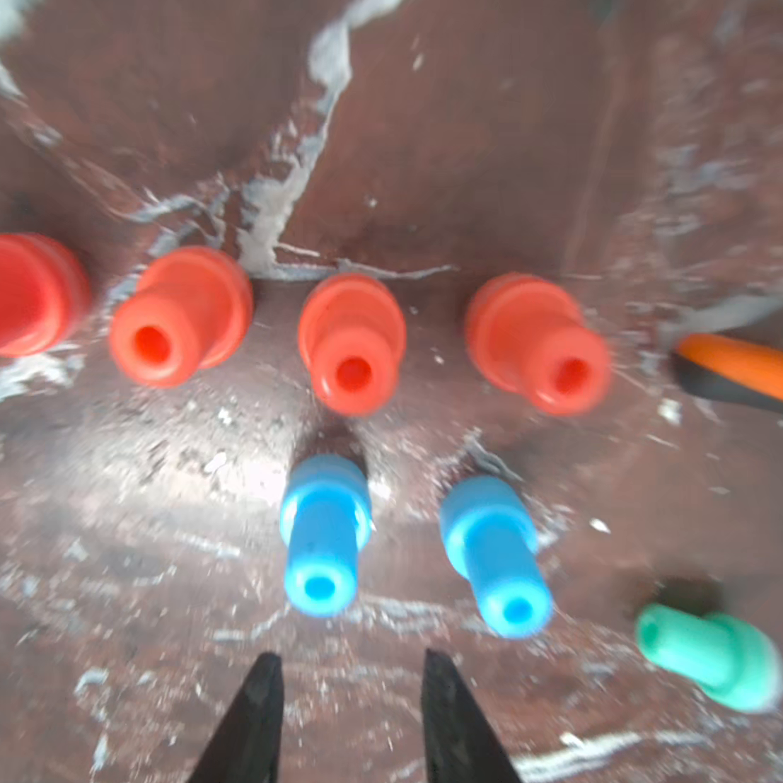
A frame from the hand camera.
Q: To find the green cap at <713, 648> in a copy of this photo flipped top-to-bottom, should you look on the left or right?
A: right
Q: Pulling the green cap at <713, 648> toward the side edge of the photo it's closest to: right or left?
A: right
